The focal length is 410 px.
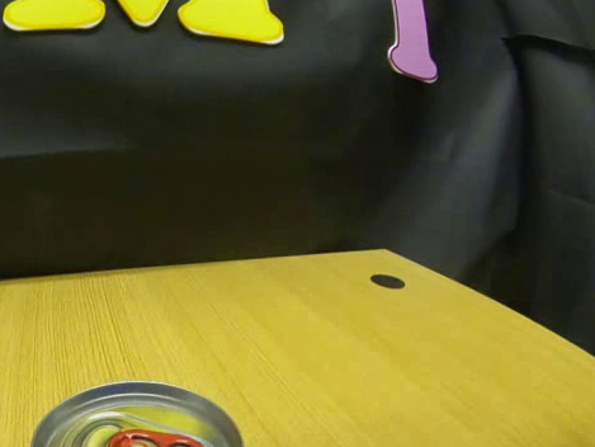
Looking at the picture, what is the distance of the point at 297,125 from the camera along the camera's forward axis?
0.54 metres

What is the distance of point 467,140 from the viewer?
0.75m

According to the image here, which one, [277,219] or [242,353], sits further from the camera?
[277,219]

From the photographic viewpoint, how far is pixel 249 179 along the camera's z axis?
1.727ft

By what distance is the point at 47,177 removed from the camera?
38.0 cm

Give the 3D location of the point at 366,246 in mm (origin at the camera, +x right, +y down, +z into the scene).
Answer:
(120, 42, 702)

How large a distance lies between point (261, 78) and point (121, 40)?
0.18 metres

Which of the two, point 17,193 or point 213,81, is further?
point 213,81

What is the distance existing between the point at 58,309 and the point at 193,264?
20.7cm

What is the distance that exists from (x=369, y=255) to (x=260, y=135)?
294mm

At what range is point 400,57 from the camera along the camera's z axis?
60.3 cm

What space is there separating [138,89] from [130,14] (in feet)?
0.35

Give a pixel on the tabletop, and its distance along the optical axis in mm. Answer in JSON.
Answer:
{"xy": [349, 382], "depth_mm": 311}

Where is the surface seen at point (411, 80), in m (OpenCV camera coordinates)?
(0.212, -0.272, 0.638)

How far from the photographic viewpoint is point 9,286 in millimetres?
379

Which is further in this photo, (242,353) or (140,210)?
(140,210)

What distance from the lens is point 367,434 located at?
0.25 meters

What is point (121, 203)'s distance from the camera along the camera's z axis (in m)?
0.44
